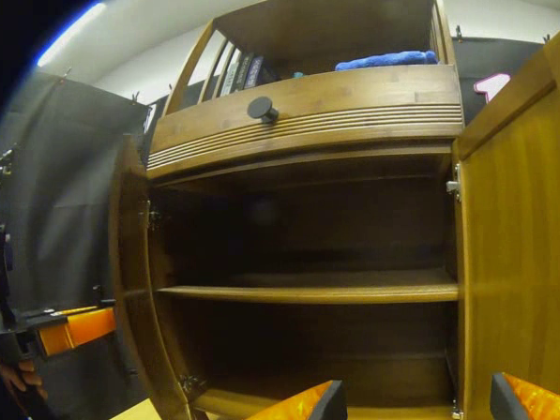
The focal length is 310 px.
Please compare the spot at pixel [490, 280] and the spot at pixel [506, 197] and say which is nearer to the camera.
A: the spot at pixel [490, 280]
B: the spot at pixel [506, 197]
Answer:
B
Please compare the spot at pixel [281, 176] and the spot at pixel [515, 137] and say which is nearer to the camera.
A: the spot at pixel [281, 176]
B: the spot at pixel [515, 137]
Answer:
B
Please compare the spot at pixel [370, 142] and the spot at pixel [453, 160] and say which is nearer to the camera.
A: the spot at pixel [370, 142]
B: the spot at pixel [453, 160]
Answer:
B
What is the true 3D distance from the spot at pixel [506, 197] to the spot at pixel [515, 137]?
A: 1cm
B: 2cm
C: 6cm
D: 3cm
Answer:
C
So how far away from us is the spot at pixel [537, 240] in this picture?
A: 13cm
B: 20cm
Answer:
A
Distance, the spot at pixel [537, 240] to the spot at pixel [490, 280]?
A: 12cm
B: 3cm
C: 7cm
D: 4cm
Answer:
A
